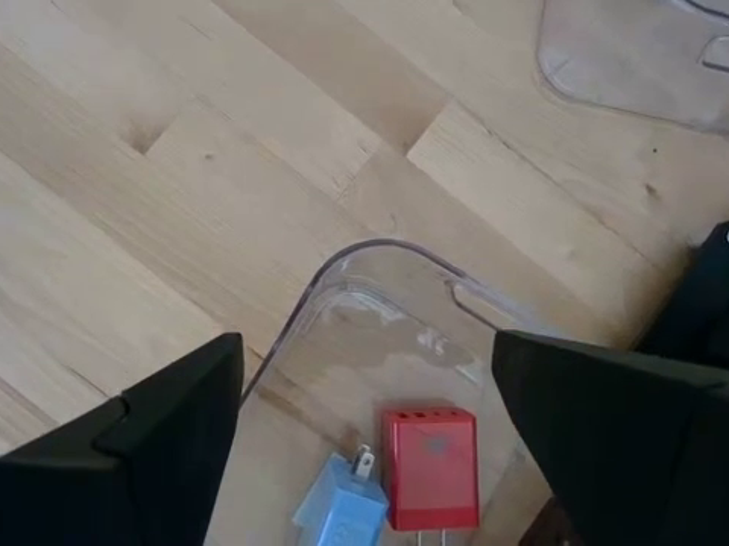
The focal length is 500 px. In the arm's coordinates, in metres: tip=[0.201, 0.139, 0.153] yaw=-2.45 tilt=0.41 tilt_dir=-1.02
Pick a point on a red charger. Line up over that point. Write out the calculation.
Red charger: pixel (427, 433)
Where the gripper would land: (330, 318)
Offset right in the picture: about 0.049 m
Offset up in the picture: about -0.059 m
Picture right, in the arm's axes = (cos(yaw), sin(yaw)) = (cos(-2.45), sin(-2.45)) = (-0.770, -0.638)
Picture up, in the arm's axes = (-sin(yaw), cos(yaw)) = (0.638, -0.770)
Move = offset right * picture right + offset up * picture up = 0.049 * (-0.770, -0.638) + (-0.059) * (0.638, -0.770) = (-0.075, 0.014) m
New position = tip + move = (0.201, 0.139) + (-0.075, 0.014) = (0.126, 0.153) m
Distance to move = sqrt((-0.075)^2 + 0.014^2) = 0.076 m
Lined up before moving (within 0.02 m)? 0.076 >= 0.02, so no
